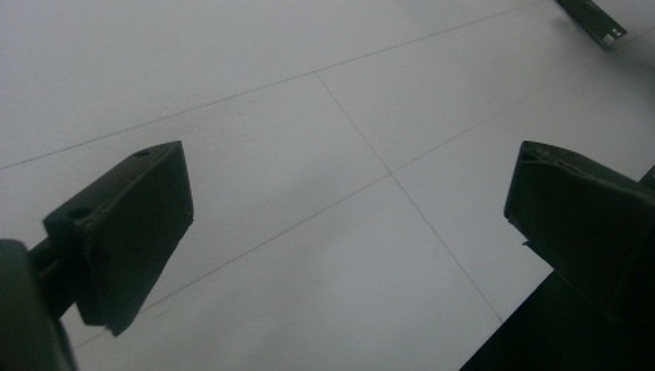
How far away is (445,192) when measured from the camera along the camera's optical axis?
0.728 feet

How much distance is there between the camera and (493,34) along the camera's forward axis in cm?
32.5

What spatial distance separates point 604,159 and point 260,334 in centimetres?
30.9

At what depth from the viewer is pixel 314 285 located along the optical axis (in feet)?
0.561

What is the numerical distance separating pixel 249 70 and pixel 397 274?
0.529 ft

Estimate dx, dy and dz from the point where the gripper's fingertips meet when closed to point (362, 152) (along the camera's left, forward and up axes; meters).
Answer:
(-0.018, 0.111, 0.017)

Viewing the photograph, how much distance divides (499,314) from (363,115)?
15.0 cm

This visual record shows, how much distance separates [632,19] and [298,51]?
0.457 meters

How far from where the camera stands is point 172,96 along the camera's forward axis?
20.0cm

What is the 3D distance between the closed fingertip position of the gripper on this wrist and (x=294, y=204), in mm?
86

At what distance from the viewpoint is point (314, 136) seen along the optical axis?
8.43 inches

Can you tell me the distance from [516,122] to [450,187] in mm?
102

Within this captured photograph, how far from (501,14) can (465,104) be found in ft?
0.508

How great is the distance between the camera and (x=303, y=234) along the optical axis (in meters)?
0.182

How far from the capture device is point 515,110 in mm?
281

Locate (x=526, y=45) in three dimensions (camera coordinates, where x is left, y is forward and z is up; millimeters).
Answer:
(-198, 332, 140)

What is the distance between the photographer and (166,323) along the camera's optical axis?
14.6 cm

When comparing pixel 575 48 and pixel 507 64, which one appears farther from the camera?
pixel 575 48

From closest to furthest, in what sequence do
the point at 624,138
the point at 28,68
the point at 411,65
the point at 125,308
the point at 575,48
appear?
the point at 125,308 < the point at 28,68 < the point at 411,65 < the point at 624,138 < the point at 575,48

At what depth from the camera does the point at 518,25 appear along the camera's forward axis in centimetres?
34.5

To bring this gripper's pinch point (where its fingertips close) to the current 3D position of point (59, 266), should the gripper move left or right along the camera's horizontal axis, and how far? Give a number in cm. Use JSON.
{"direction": "left", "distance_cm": 5.0}

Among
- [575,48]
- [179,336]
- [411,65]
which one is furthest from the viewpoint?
[575,48]

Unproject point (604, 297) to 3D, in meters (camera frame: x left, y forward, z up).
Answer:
(-0.053, 0.063, -0.021)

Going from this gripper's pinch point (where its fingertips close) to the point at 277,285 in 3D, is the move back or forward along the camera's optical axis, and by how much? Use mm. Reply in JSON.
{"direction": "forward", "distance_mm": 58}

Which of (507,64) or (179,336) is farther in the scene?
(507,64)

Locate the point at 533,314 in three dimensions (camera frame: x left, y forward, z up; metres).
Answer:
(-0.121, 0.195, -0.076)
